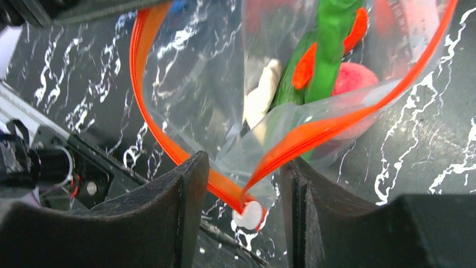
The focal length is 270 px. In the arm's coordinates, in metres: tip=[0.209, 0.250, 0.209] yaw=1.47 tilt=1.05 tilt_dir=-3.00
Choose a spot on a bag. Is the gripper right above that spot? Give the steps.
Bag: pixel (205, 46)
Where the gripper would land: (309, 156)
Error right in the image ≈ -0.142 m
Error up in the image ≈ 0.156 m
Image right, in the arm's axes = (cos(yaw), sin(yaw)) = (cos(1.47), sin(1.47)) = (0.101, 0.995)
Image up, in the arm's axes = (-sin(yaw), cos(yaw)) = (-0.995, 0.101)
Move = error right × image right + error up × image up = -0.142 × (0.101, 0.995) + 0.156 × (-0.995, 0.101) = (-0.170, -0.126) m
New position = tip + move = (0.209, 0.250) + (-0.170, -0.126) = (0.039, 0.124) m
Distance to move = √((-0.170)² + (-0.126)²) = 0.212 m
Lined up (within 0.02 m)? 0.212 ≥ 0.02, so no
